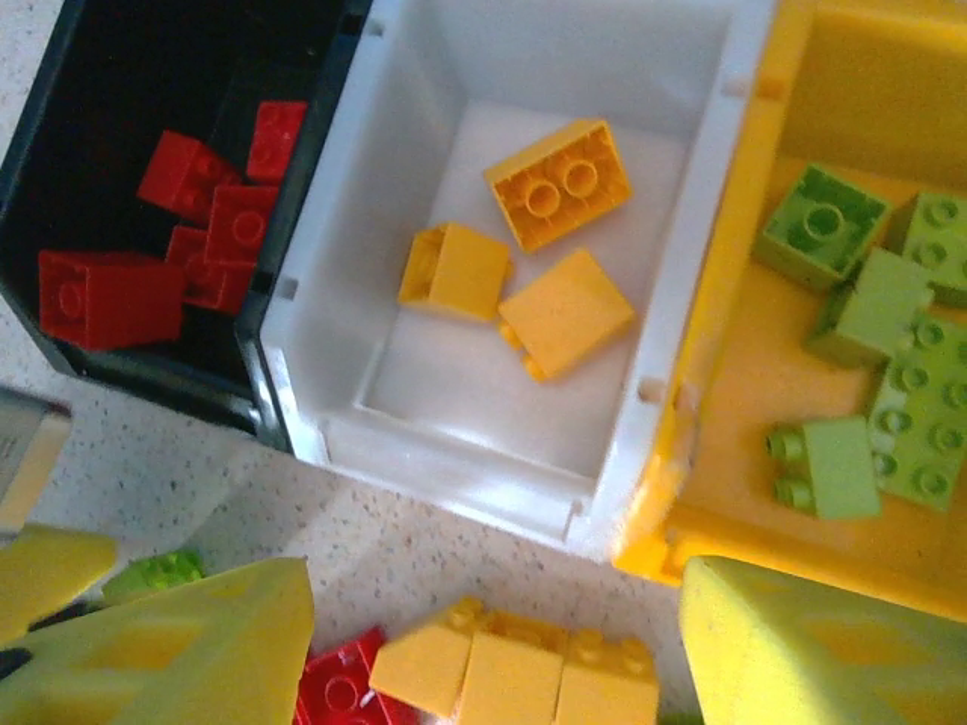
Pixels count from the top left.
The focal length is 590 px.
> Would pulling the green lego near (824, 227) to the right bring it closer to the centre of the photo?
no
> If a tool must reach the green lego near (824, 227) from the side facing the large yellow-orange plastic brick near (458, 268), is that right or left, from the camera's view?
left
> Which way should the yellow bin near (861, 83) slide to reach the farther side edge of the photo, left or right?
left
